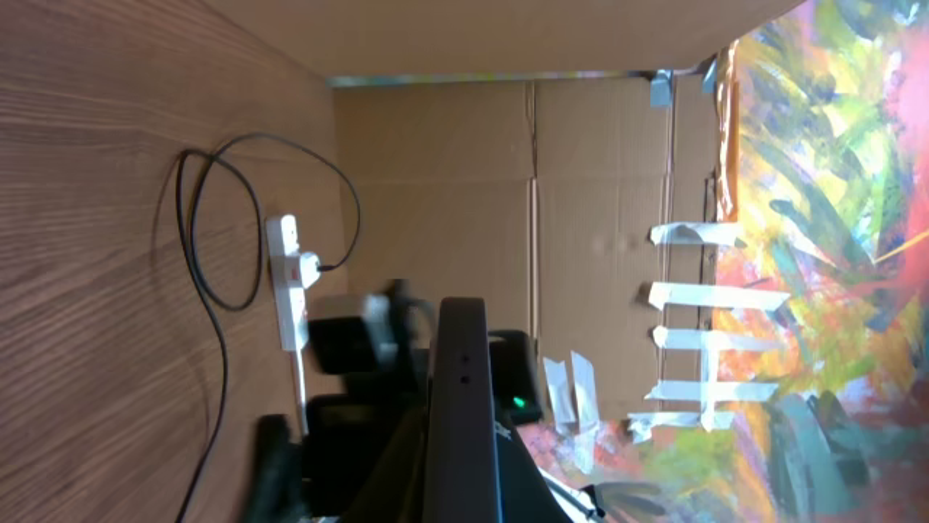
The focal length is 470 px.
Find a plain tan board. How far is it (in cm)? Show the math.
Position in the image: (346, 37)
Opposite edges: (262, 37), (733, 37)
Size in the image = 733 - 262 = 471 px
Actual size ~ 73.4 cm
Depth = focal length * actual size / size in the image = 470 * 73.4 / 471 = 73.2 cm
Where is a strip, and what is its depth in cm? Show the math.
Position in the image: (669, 292)
Opposite edges: (649, 295), (788, 297)
Size in the image = sqrt((788 - 649)**2 + (297 - 295)**2) = 139 px
Actual size ~ 32.6 cm
Depth = focal length * actual size / size in the image = 470 * 32.6 / 139 = 110.2 cm
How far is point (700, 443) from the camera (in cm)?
117.0
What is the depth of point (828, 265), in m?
1.073
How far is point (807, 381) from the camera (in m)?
1.131
